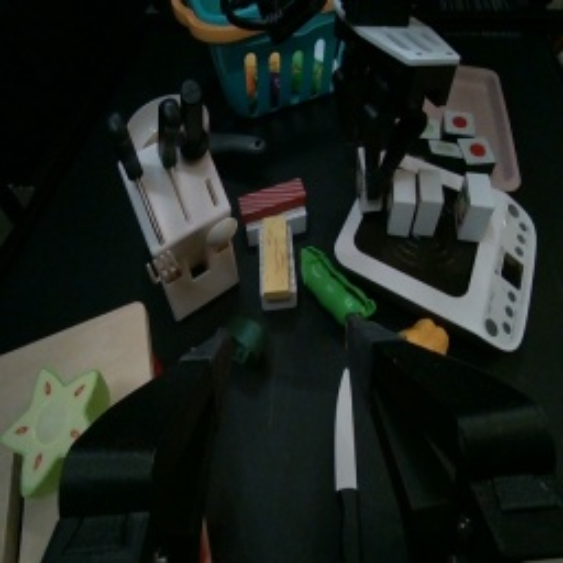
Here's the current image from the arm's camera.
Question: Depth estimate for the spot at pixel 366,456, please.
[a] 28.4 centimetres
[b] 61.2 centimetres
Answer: a

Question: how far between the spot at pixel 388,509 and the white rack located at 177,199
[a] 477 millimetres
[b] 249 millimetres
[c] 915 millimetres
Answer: b

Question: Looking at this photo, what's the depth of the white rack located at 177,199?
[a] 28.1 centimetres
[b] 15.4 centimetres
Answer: a

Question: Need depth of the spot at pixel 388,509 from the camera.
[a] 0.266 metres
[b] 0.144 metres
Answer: a

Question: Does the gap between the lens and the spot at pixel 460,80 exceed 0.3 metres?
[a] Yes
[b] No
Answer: a

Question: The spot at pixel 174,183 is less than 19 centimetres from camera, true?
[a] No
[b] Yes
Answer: a

